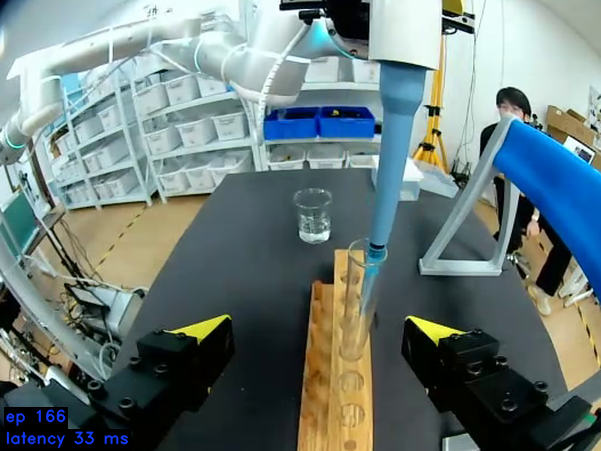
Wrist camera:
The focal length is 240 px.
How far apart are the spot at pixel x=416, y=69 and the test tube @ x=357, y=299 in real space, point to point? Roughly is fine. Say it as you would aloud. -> twelve centimetres
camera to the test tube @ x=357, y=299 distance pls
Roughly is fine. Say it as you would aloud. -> fourteen centimetres
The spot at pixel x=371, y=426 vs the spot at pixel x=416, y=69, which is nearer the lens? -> the spot at pixel x=416, y=69
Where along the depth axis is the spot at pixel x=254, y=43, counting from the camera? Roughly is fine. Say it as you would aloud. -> twenty-five centimetres
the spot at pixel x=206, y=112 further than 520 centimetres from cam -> no
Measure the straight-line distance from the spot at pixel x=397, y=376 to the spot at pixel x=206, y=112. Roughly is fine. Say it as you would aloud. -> two hundred fifty-six centimetres
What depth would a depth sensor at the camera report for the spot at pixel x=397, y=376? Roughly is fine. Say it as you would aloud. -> twenty-three centimetres
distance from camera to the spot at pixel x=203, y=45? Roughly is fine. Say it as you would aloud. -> thirty-four centimetres
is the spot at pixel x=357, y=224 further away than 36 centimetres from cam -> yes
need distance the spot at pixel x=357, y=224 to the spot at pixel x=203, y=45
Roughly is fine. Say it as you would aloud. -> forty-eight centimetres
